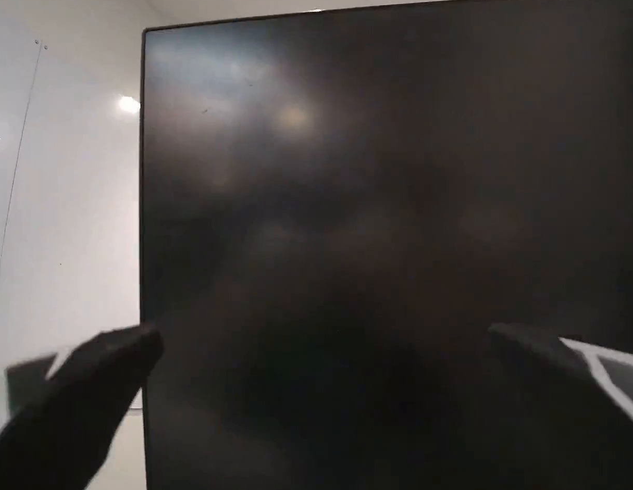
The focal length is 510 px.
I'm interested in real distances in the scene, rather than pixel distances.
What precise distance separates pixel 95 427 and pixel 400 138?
16.9 cm

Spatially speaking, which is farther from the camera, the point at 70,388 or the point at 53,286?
the point at 53,286

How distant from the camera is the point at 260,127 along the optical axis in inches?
8.80

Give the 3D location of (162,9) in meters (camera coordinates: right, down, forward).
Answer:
(-0.763, -1.147, 2.356)

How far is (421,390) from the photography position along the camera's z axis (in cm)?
18.5

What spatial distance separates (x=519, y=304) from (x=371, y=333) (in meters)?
0.057

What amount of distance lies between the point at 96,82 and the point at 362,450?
207.1 centimetres

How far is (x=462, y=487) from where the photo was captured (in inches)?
6.89

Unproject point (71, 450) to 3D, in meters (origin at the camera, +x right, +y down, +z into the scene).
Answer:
(-0.040, 0.034, 0.081)

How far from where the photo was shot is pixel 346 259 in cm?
20.4

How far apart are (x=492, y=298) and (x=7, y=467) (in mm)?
167

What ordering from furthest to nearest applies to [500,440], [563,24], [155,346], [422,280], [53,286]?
[53,286], [563,24], [422,280], [500,440], [155,346]

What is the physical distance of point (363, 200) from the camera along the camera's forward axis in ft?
0.691

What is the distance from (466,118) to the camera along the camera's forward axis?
218 mm

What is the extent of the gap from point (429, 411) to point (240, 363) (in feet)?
0.239

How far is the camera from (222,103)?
8.95 inches

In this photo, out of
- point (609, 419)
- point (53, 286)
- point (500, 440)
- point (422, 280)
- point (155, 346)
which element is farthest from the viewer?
point (53, 286)

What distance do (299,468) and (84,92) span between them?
2.002 m

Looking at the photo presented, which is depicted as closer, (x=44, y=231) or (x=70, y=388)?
(x=70, y=388)

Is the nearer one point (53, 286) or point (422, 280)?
point (422, 280)

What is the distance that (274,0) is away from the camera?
92.56 inches

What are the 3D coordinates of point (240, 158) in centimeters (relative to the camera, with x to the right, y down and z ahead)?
(-3.3, -3.7, 22.1)

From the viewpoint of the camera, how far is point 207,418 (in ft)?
0.641
